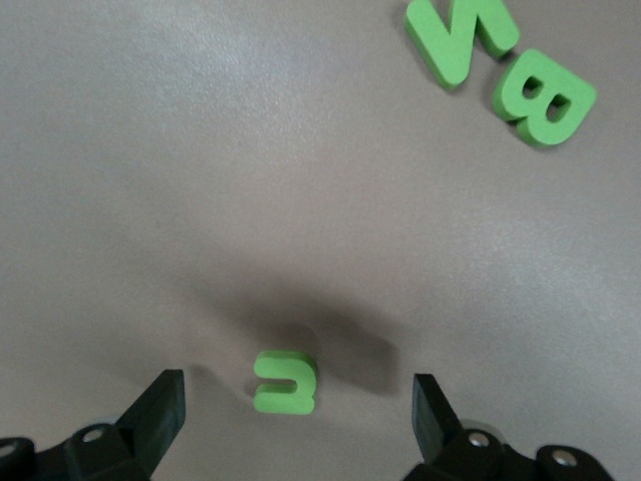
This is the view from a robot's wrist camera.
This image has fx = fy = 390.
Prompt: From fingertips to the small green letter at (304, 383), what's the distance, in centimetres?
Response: Something like 1.9 centimetres.

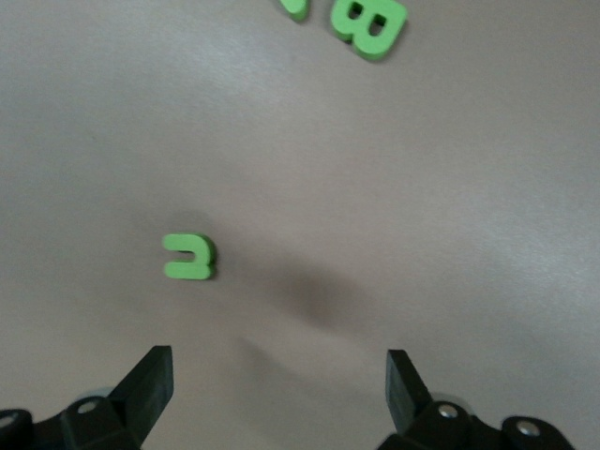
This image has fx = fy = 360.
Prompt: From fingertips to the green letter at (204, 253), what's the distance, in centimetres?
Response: Something like 6.6 centimetres.

